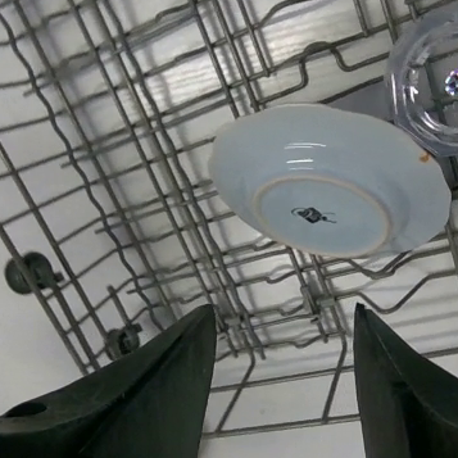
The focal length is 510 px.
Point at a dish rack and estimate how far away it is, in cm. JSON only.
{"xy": [75, 77], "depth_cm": 37.1}
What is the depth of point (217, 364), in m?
0.459
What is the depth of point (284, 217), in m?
0.312
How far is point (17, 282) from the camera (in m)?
0.353
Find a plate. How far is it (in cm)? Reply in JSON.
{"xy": [331, 181], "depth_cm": 26.9}
